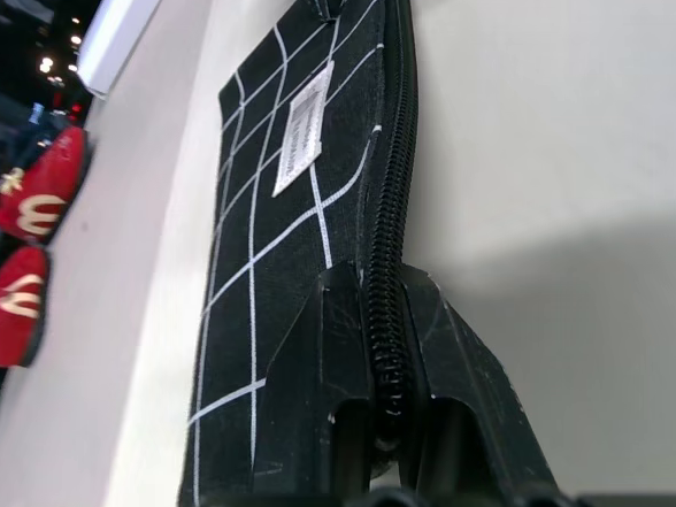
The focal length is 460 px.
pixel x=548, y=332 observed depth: 3.5 inches
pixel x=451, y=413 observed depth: 2.4 inches
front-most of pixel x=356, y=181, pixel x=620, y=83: Pixel x=620, y=83
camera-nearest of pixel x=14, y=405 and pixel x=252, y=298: Pixel x=252, y=298
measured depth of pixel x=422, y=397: 2.4 inches
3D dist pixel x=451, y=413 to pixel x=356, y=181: 2.8 inches
